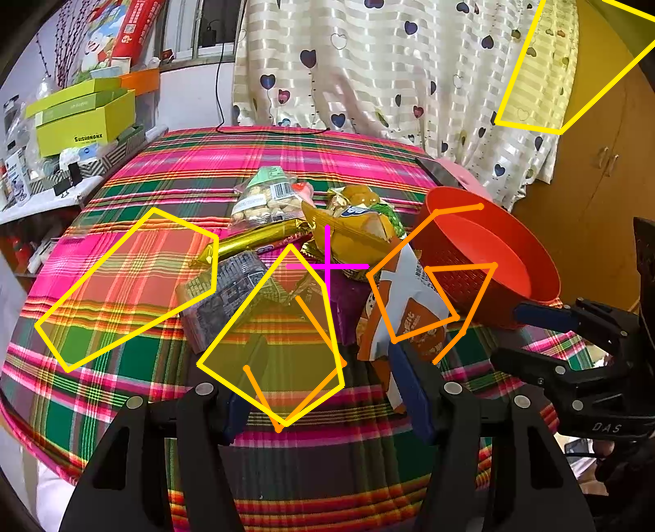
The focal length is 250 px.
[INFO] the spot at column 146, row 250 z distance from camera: 219mm
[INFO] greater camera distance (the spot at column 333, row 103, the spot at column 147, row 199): the spot at column 333, row 103
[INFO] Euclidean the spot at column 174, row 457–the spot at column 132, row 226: 264mm
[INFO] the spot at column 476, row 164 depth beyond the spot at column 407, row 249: 645mm
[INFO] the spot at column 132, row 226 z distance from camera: 240mm
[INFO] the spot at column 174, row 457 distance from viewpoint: 106mm
